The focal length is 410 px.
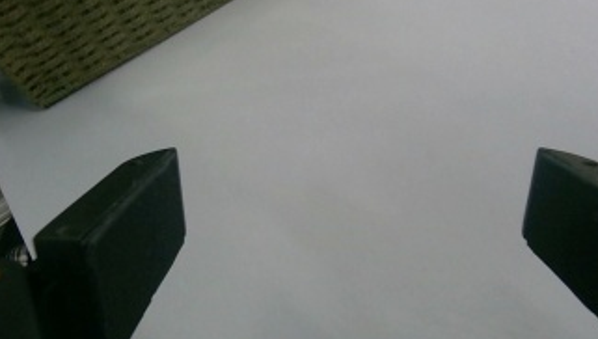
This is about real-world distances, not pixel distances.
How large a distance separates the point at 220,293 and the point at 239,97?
166mm

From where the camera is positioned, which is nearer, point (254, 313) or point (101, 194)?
point (101, 194)

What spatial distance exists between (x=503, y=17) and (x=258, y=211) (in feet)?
0.89

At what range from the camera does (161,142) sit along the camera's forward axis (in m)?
0.33

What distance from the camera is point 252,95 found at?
1.118 feet

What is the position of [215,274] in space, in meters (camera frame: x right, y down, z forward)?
(-0.051, 0.064, 0.252)

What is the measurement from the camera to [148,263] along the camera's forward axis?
8.0cm

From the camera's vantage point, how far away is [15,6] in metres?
0.32

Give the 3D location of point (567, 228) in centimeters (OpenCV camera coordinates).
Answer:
(5.6, 1.2, 8.3)

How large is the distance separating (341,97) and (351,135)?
41 millimetres

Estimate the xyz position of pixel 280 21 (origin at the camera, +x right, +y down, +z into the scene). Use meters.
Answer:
(-0.018, -0.148, 0.400)

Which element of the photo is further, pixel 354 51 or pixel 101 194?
pixel 354 51

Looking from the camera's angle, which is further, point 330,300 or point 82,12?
point 82,12

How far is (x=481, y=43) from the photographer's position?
1.074ft

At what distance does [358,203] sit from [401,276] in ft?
0.18

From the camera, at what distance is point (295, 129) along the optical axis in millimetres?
309

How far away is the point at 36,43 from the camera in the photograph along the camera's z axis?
1.135 ft

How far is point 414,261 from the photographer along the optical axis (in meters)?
0.23

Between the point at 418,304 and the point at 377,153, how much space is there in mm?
105

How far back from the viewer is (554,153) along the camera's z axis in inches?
3.45

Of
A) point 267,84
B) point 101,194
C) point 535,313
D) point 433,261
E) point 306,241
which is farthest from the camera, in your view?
point 267,84

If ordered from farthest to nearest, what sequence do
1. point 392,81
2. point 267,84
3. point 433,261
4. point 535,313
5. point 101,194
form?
point 267,84
point 392,81
point 433,261
point 535,313
point 101,194

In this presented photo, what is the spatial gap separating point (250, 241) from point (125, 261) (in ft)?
0.62
